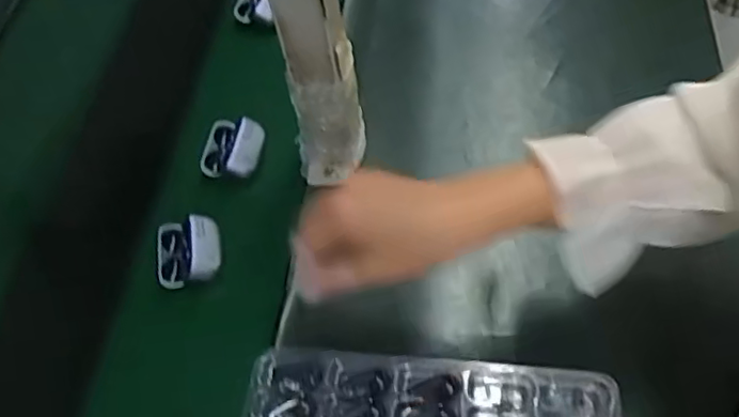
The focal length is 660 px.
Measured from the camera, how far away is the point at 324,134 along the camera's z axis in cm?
57.3

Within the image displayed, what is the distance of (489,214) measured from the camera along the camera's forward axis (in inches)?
15.18

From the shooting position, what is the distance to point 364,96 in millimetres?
638

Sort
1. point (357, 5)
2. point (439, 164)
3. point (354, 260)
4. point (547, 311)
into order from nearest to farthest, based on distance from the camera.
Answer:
point (354, 260)
point (547, 311)
point (439, 164)
point (357, 5)

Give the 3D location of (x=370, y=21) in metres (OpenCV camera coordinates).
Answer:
(0.001, -0.197, 0.695)

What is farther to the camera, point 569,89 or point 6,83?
point 6,83

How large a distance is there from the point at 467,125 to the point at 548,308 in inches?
7.40

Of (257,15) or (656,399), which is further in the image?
(257,15)

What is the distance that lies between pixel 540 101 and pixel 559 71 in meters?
0.049

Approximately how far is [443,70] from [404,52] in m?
0.046

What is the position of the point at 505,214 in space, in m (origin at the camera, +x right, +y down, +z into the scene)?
(0.080, 0.003, 0.387)

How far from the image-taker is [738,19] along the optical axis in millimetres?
1138

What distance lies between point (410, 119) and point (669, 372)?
308mm

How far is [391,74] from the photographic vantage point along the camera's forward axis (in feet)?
2.143

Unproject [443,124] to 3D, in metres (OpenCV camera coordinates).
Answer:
(0.070, -0.079, 0.619)

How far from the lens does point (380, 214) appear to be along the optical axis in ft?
1.267

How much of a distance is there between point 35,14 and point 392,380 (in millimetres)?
574

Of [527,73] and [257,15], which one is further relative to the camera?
[257,15]

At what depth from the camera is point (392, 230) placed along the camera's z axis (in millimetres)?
389

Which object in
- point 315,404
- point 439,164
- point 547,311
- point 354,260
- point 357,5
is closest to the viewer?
point 354,260

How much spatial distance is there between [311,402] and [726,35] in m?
1.065

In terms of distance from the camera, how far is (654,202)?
14.97 inches

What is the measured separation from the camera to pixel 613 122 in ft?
1.318
